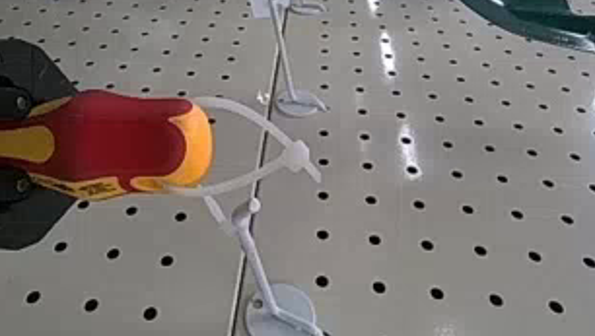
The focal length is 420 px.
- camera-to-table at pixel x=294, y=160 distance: can't see any table
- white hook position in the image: x=280, y=319
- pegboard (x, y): x=465, y=280
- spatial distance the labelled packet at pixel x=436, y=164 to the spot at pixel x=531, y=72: not in view
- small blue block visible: false
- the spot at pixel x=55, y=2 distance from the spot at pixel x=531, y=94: 18.1 inches
